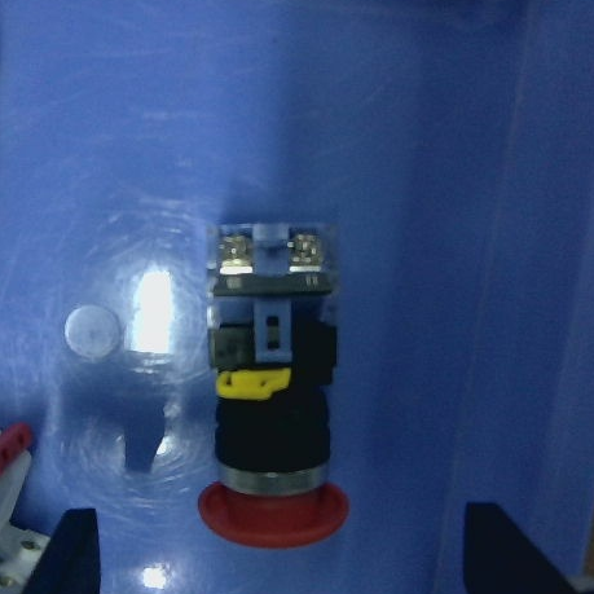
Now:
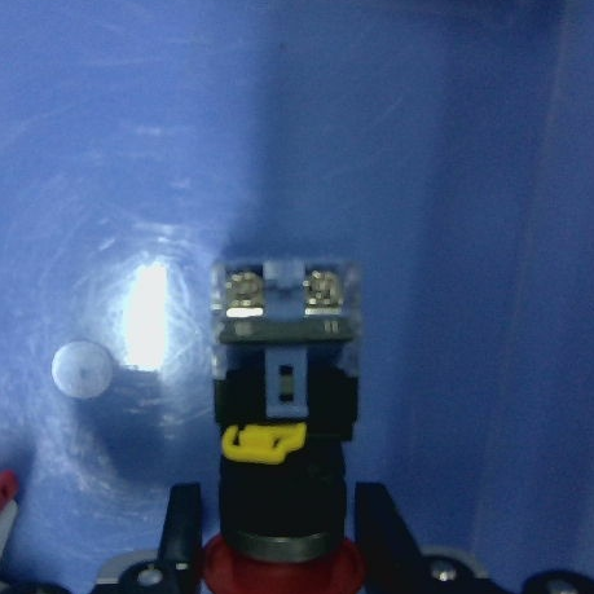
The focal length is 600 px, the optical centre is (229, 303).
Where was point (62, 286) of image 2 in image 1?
[75, 255]
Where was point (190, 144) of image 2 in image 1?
[192, 127]
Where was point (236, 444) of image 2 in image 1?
[228, 384]
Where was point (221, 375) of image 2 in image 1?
[216, 326]
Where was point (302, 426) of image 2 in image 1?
[287, 370]
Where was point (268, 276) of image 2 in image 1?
[256, 237]
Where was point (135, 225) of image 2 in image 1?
[141, 200]
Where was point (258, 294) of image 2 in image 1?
[247, 254]
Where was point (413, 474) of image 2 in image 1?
[392, 430]
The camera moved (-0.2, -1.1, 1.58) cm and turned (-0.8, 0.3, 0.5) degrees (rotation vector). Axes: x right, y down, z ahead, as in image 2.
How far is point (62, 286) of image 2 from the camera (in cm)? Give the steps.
Same point in image 1: (75, 255)
Lens distortion: small
With the camera's turn undone = (75, 255) rotated by (0.8, -0.3, -0.5) degrees = (71, 248)
Disparity in y = 248 − 286 = -38 px
Pixels from centre = 248 − 303 = -55 px
Depth = (focal length × move down − pixels from centre × move ahead) ÷ disparity = (600 × (-1.1) − (-55) × 1.58) ÷ (-38) = (-660 − (-86.9)) ÷ (-38) = -573.1 ÷ (-38) = 15.1 cm
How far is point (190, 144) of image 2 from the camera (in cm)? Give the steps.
Same point in image 1: (192, 127)
Lens distortion: small
With the camera's turn undone = (192, 127) rotated by (0.8, -0.3, -0.5) degrees = (187, 118)
Disparity in y = 118 − 144 = -26 px
Pixels from centre = 118 − 303 = -185 px
Depth = (focal length × move down − pixels from centre × move ahead) ÷ disparity = (600 × (-1.1) − (-185) × 1.58) ÷ (-26) = (-660 − (-292.3)) ÷ (-26) = -367.7 ÷ (-26) = 14.1 cm
